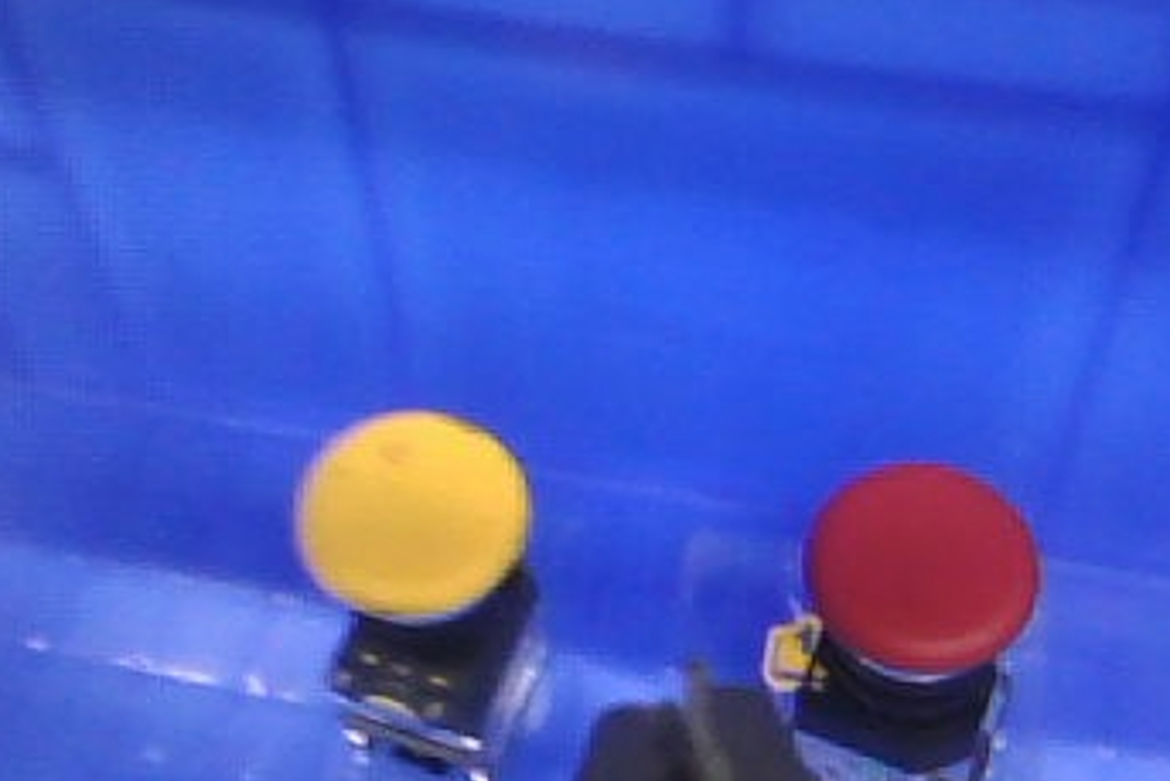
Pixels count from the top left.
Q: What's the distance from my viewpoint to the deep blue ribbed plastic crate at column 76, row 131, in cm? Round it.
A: 31 centimeters
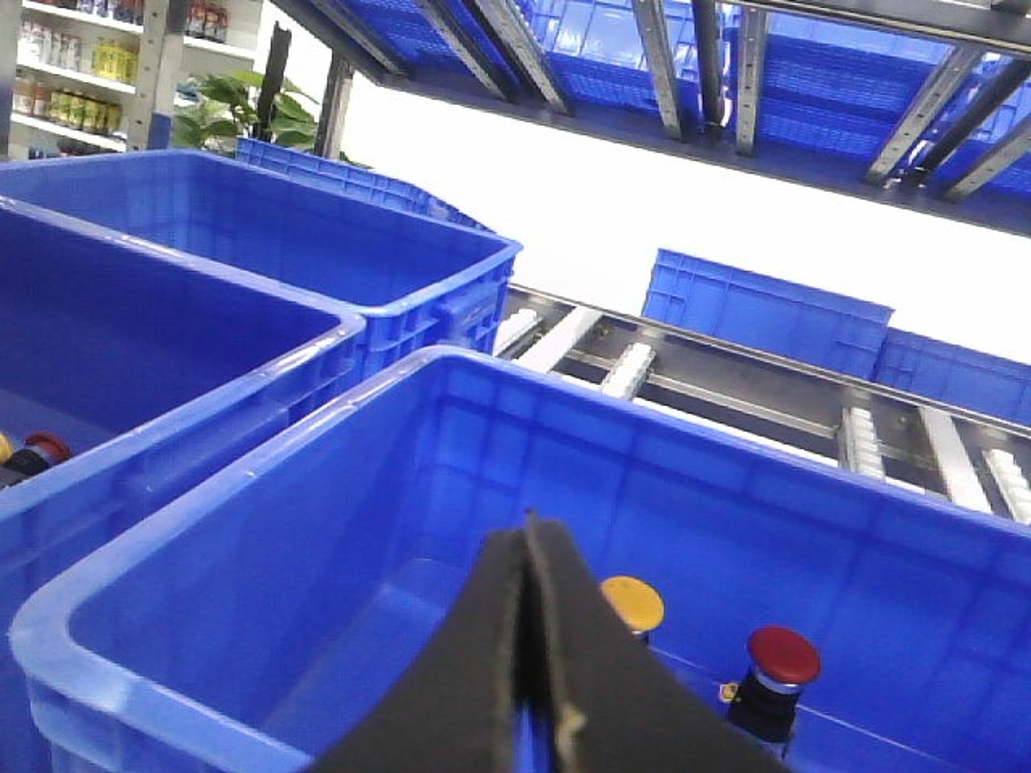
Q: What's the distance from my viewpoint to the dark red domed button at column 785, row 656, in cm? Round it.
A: 41 centimeters
